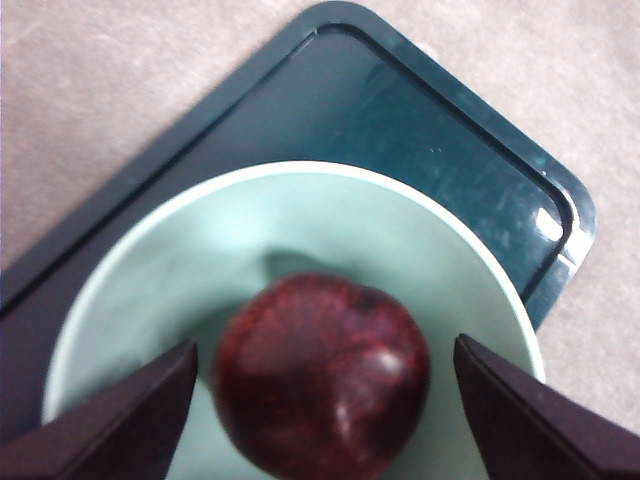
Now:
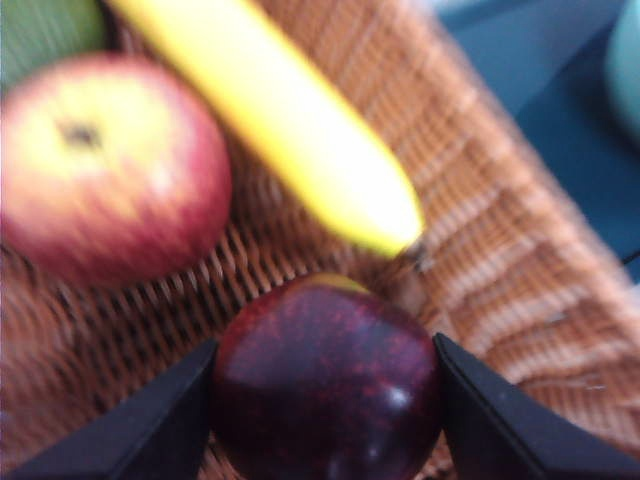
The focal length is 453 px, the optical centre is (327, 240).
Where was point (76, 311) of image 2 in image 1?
out of view
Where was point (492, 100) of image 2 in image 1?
out of view
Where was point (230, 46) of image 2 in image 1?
out of view
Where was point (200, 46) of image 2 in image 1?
out of view
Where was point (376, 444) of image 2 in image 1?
moved
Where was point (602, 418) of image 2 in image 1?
out of view
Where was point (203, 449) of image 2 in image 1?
on the gripper
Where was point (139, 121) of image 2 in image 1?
out of view
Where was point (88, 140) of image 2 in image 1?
out of view
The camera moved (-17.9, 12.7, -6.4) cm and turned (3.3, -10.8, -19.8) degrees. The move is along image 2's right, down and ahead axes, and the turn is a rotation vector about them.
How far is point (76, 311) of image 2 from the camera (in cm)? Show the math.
Same point in image 1: out of view, so can't triangulate
Depth by eye ≈ 17.0 cm
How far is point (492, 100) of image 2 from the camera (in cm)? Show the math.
Same point in image 1: out of view, so can't triangulate
Depth by eye ≈ 22.2 cm
